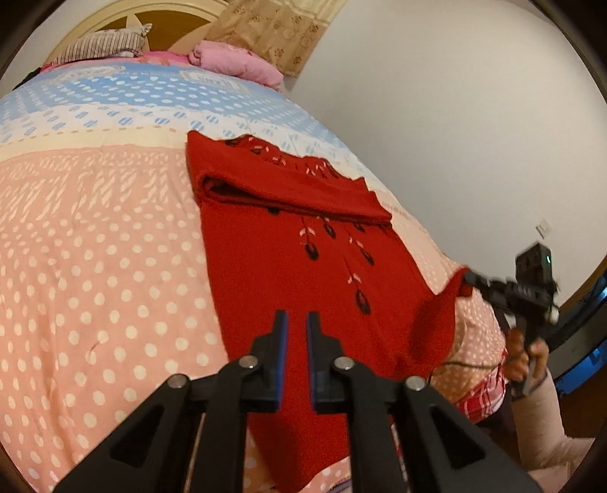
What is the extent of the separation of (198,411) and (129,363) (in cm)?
9.0

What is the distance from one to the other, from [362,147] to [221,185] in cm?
175.9

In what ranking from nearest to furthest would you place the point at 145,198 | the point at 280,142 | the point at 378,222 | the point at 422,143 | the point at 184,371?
the point at 184,371, the point at 145,198, the point at 378,222, the point at 280,142, the point at 422,143

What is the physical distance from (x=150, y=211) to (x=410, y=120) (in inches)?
68.71

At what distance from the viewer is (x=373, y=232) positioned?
0.389 metres

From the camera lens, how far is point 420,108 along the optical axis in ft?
3.989

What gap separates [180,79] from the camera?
554 millimetres

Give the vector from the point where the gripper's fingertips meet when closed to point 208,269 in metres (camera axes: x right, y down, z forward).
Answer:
(-0.074, -0.026, 0.060)

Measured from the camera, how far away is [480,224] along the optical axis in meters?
1.066

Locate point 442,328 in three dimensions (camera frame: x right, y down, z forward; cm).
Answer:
(18.6, 8.8, 24.4)

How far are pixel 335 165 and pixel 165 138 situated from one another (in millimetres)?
408

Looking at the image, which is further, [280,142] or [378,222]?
[280,142]

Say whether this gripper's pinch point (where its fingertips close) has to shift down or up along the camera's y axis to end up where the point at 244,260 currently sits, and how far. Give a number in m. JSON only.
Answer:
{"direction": "up", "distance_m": 0.033}

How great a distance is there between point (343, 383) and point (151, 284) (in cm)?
15.4

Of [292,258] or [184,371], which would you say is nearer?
[184,371]

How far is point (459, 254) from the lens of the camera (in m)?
1.199

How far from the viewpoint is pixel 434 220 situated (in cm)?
131.3

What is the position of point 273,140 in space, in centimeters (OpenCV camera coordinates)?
(-4.8, -26.6, 47.5)

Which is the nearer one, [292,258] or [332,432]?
[332,432]

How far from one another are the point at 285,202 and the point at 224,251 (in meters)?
0.118

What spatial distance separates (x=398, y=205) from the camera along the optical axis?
0.637 meters

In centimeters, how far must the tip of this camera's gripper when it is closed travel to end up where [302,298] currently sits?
9.2

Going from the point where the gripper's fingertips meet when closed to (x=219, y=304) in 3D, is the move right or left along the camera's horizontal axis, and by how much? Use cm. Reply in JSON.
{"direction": "left", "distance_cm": 6.0}

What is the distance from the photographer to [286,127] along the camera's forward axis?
0.595 meters

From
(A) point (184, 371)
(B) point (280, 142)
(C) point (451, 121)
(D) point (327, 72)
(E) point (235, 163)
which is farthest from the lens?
(D) point (327, 72)

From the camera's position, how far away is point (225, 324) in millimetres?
169

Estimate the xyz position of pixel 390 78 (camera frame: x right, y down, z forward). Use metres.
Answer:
(0.759, -1.435, 1.318)
